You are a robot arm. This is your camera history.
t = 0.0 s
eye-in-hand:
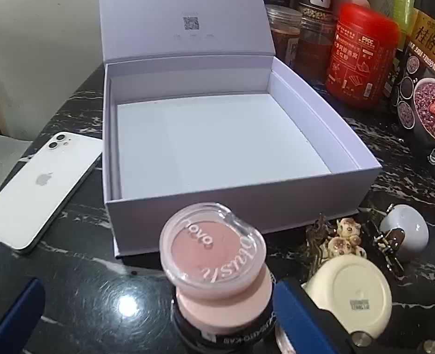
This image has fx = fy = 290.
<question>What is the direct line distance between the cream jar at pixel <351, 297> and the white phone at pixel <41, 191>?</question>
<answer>I'd say 252 mm.</answer>
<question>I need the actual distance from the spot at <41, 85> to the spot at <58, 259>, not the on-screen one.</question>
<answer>I get 643 mm.</answer>
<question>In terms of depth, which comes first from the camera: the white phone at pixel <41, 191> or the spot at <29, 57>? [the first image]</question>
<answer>The white phone at pixel <41, 191>.</answer>
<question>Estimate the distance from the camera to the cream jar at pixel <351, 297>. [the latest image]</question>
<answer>The cream jar at pixel <351, 297> sits about 126 mm away.</answer>
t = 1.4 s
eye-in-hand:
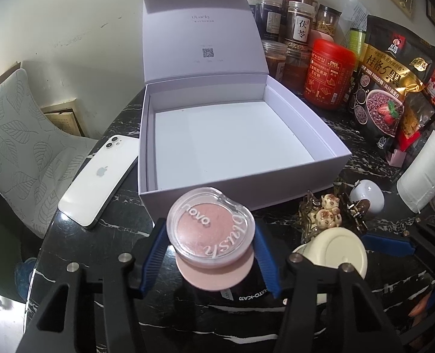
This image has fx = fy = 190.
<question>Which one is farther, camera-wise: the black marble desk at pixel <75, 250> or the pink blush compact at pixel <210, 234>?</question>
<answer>Looks like the black marble desk.</answer>
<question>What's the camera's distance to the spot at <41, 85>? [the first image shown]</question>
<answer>Maybe 631 mm.</answer>
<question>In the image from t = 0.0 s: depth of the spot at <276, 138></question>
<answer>It's about 319 mm away.</answer>
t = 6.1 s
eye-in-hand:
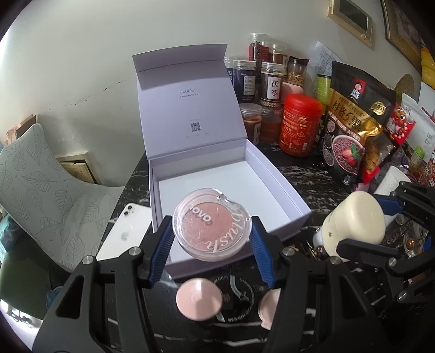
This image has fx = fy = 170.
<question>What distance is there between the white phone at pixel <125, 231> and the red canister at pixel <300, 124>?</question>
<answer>Straight line: 436 mm.</answer>
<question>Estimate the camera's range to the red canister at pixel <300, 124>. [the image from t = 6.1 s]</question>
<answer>Looks like 349 mm.</answer>
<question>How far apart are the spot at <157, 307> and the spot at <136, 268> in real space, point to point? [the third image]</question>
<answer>I get 178 mm.</answer>
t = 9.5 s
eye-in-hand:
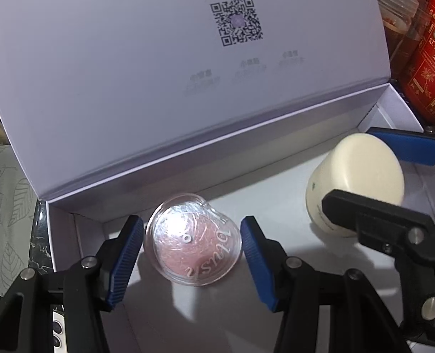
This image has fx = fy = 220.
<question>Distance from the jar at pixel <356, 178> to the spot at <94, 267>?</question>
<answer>About 119 mm.</answer>
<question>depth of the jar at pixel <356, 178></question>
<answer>Estimated at 90 mm.</answer>
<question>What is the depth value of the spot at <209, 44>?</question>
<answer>Depth: 73 mm.</answer>
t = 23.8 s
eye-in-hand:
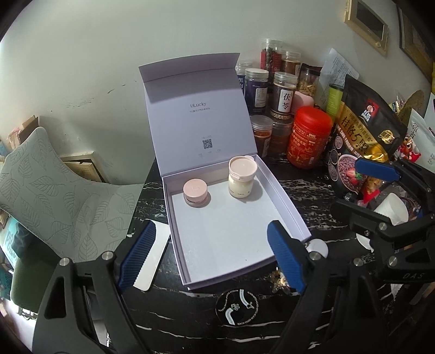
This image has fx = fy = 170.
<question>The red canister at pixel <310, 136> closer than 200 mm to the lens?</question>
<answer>no</answer>
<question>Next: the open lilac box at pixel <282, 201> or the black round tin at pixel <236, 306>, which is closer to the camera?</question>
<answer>The black round tin is closer to the camera.</answer>
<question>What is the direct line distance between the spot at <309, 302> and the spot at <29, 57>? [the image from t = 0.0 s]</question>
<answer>~785 mm</answer>
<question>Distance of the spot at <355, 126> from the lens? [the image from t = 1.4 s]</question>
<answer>Somewhere near 323 mm.</answer>
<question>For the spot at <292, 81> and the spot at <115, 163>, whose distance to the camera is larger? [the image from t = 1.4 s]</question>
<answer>That would be the spot at <292, 81>.</answer>
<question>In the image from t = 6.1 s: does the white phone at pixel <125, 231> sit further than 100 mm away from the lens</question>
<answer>yes</answer>
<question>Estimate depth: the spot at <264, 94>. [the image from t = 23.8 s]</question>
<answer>Roughly 367 mm.</answer>
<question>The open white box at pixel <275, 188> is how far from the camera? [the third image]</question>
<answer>303 mm, roughly.</answer>
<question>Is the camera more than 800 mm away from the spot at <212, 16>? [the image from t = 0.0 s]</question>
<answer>no</answer>
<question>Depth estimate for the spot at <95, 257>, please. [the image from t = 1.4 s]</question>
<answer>It's about 145 mm away.</answer>
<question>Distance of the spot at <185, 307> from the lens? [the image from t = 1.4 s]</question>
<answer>About 127 mm from the camera.</answer>
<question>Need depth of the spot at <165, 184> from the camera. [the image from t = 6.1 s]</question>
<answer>Roughly 349 mm from the viewpoint.</answer>
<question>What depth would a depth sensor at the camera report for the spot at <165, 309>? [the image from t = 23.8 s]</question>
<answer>I'd estimate 210 mm.</answer>
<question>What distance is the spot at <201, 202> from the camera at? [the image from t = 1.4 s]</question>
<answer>That's 121 mm.</answer>
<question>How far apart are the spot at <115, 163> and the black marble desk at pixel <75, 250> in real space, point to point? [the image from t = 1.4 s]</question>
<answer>Around 124 mm, point to point.</answer>
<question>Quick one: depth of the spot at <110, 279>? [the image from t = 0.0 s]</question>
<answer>Roughly 183 mm from the viewpoint.</answer>
